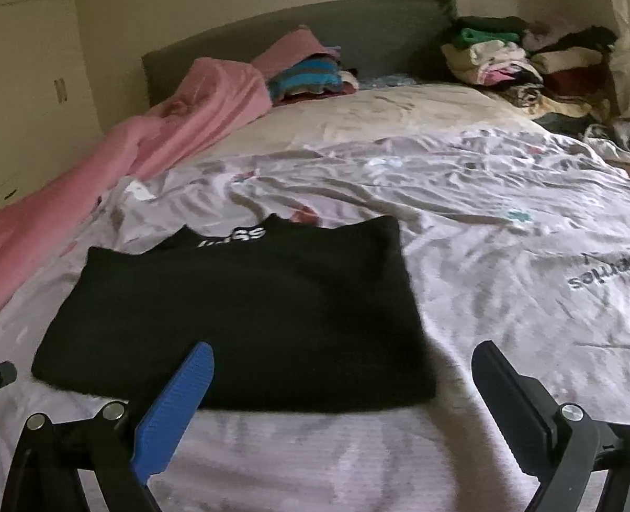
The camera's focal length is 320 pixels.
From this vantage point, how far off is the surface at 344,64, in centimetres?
168.9cm from the camera.
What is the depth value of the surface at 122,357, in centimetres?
Maybe 25.7cm.
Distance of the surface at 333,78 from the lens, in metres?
Maybe 1.494m.
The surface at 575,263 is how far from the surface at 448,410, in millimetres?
Somewhere around 218mm.
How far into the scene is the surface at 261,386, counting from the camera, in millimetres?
Estimated at 216mm.
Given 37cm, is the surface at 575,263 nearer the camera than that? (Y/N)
Y
